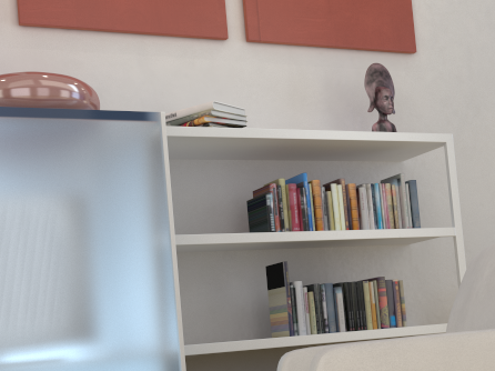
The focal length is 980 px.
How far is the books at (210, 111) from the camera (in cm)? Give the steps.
Endpoints: (165, 115), (246, 115)
Actual span: about 37.0 cm
Span in pixels = 246 - 165 = 81 px
Depth = focal length * actual span / span in pixels = 980 * 37.0 / 81 = 447.7 cm
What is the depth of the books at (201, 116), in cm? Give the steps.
Endpoints: (165, 117), (246, 118)
Actual span: about 36.8 cm
Span in pixels = sqrt((246 - 165)^2 + (118 - 117)^2) = 81 px
Depth = focal length * actual span / span in pixels = 980 * 36.8 / 81 = 445.2 cm
